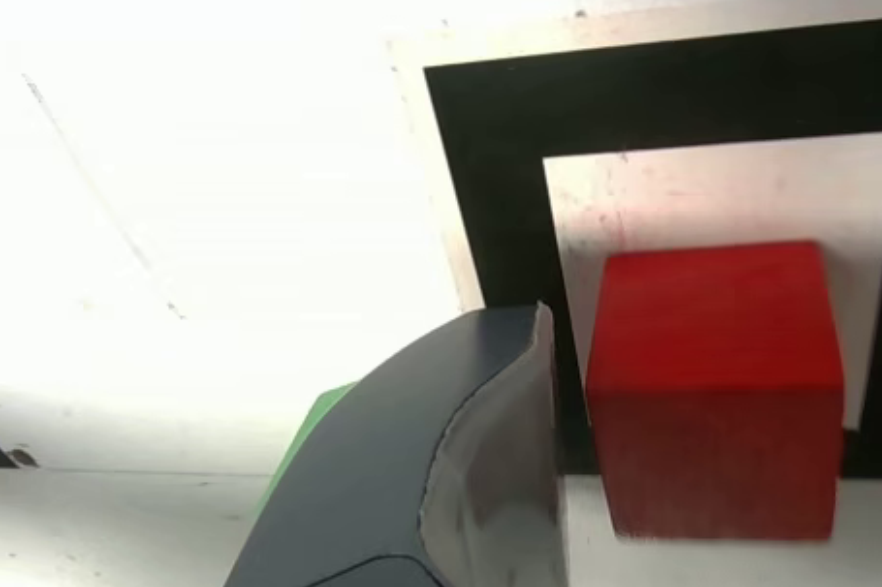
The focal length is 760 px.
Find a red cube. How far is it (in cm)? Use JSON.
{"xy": [714, 367], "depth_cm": 12.0}
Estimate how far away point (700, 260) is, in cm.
14.2
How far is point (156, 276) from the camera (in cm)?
17.3
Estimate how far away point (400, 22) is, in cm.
12.5
